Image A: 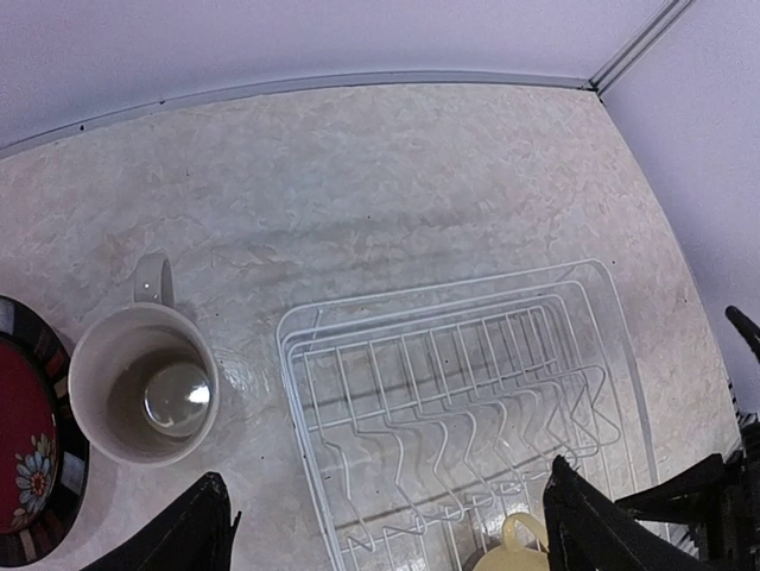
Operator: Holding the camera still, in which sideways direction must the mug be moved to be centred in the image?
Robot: left
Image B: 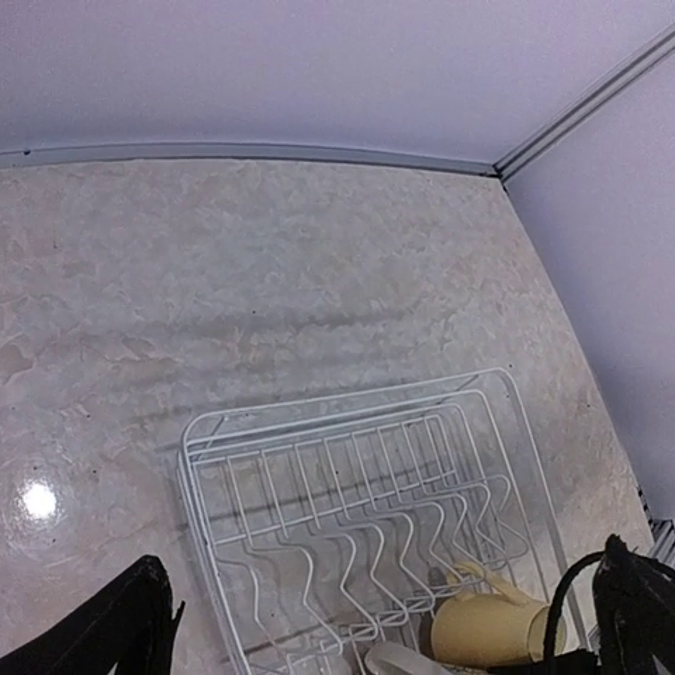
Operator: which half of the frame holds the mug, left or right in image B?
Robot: right
